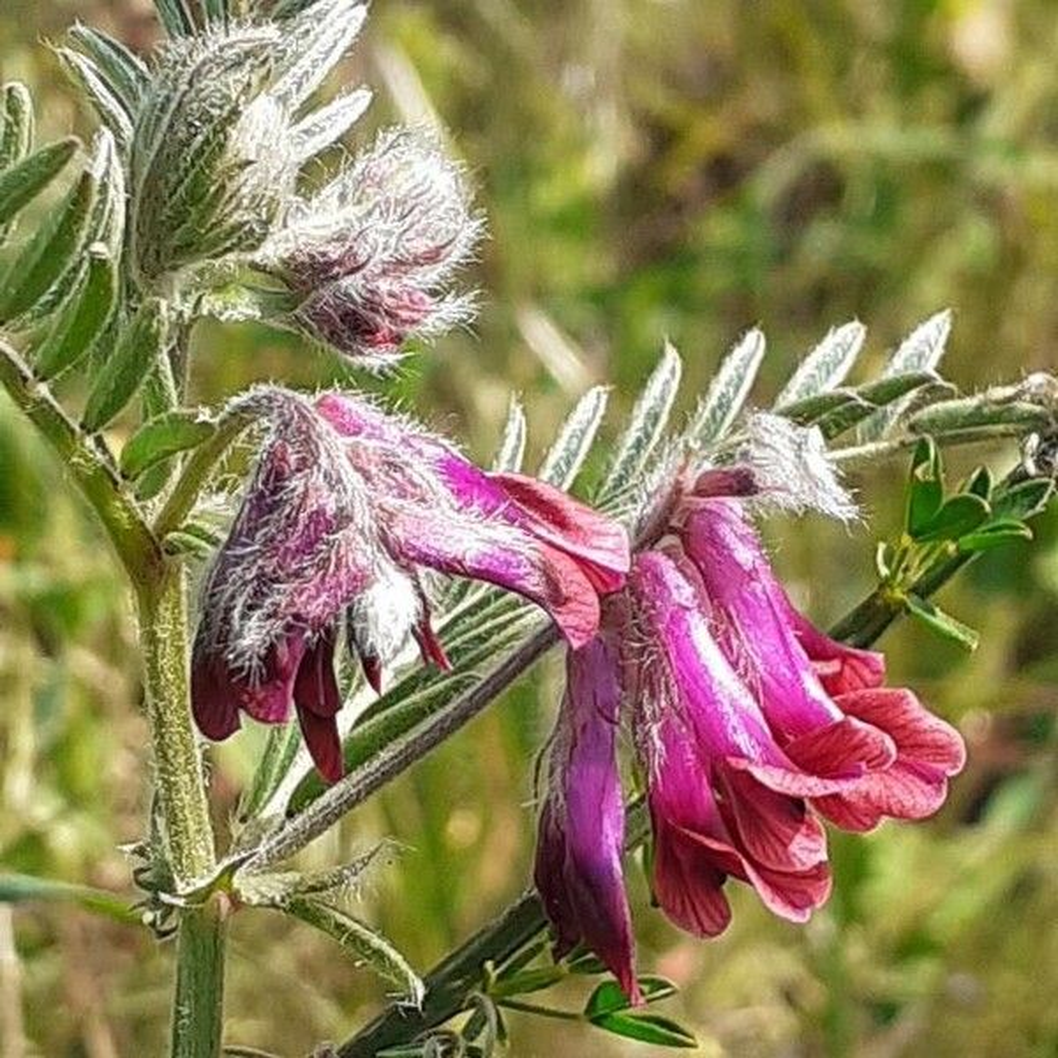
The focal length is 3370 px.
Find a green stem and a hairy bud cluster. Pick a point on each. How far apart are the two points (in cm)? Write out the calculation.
Green stem: pixel (184, 817), depth ≈ 14.1 cm
Hairy bud cluster: pixel (208, 154), depth ≈ 13.0 cm
Difference in the image plane ≈ 2.7 cm
Depth difference = 14.1 − 13.0 = 1.1 cm
Total distance = √(difference in the image plane² + depth difference²) = √(2.7² + 1.1²) = 2.9 cm
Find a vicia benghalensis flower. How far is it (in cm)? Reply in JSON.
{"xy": [727, 737], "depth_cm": 13.7}
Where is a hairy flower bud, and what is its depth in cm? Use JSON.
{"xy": [379, 249], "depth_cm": 13.7}
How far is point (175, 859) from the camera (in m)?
0.141
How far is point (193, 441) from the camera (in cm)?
13.3
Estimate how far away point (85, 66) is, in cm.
14.1
